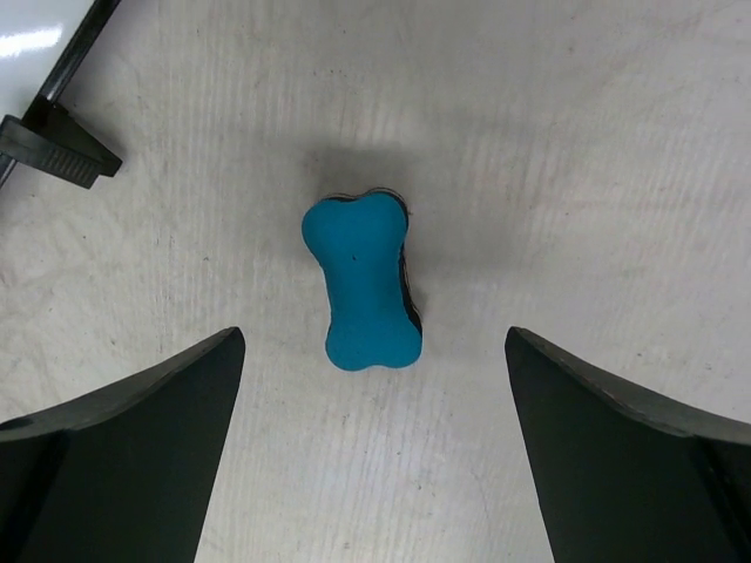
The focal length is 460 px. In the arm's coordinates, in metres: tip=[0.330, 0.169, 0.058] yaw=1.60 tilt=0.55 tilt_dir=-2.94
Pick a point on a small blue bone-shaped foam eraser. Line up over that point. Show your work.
Small blue bone-shaped foam eraser: pixel (356, 235)
Going straight down, the gripper lands at: (382, 305)
Gap right in the picture ≈ -0.010 m
Gap up in the picture ≈ 0.028 m
Picture right, in the arm's axes = (cos(yaw), sin(yaw)) = (cos(1.60), sin(1.60)) = (-0.029, 1.000)
Picture up, in the arm's axes = (-sin(yaw), cos(yaw)) = (-1.000, -0.029)
Move = gap right × picture right + gap up × picture up = -0.010 × (-0.029, 1.000) + 0.028 × (-1.000, -0.029) = (-0.028, -0.011) m
Goal = tip + move = (0.330, 0.169) + (-0.028, -0.011) = (0.302, 0.158) m
Length of the move = √((-0.028)² + (-0.011)²) = 0.030 m
Lined up to begin with (within 0.02 m)? 0.030 ≥ 0.02, so no
